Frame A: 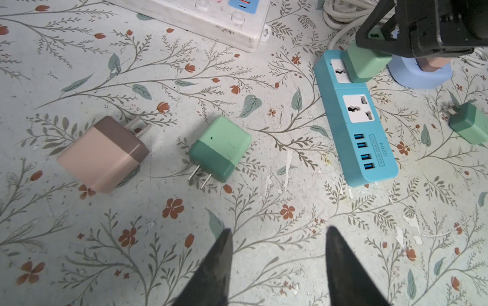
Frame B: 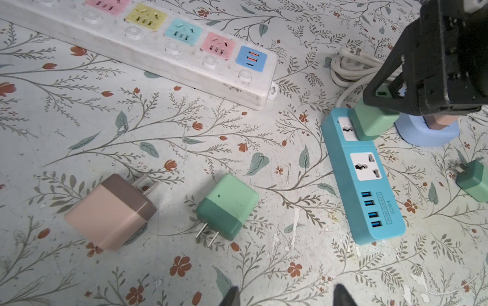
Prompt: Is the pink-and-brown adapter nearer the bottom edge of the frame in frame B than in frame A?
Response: yes

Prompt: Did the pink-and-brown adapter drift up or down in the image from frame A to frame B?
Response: down

